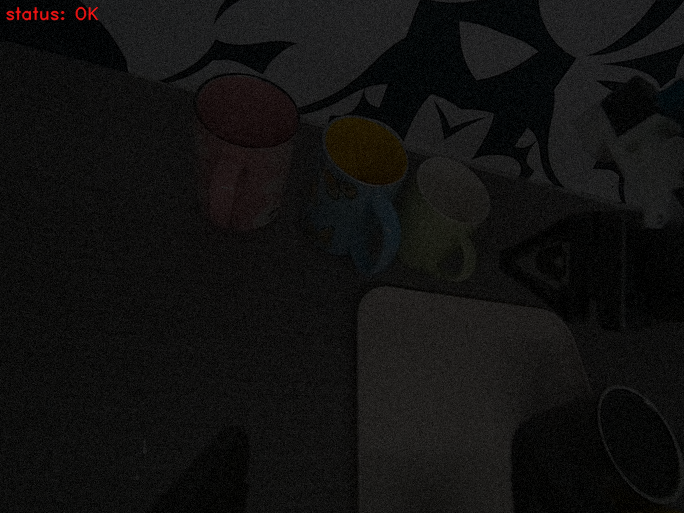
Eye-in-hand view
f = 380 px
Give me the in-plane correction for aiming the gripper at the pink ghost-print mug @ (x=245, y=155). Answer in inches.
Roughly 4.0 inches to the left and 0.2 inches up.
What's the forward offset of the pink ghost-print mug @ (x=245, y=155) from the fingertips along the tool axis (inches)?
About 9.3 inches along the axis.
